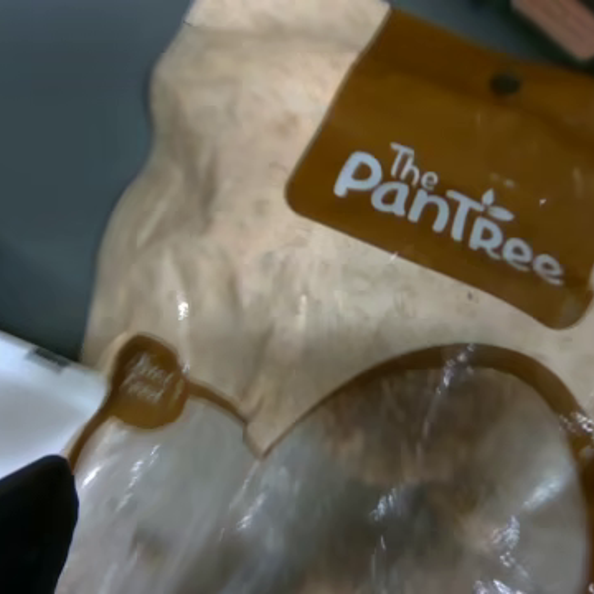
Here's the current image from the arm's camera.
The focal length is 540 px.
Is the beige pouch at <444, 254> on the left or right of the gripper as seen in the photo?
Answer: right
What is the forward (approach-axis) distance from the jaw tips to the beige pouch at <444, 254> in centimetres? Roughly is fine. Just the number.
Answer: 5
